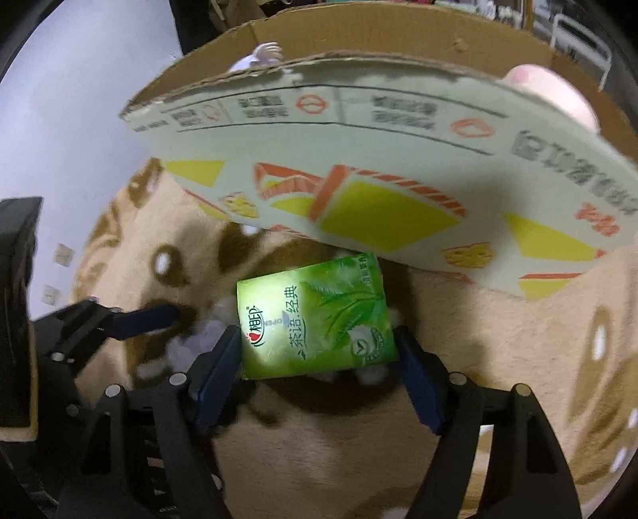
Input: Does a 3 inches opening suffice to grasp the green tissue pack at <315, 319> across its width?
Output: Yes
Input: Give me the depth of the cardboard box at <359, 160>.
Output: 2.8 inches
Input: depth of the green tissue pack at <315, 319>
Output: 4.1 inches
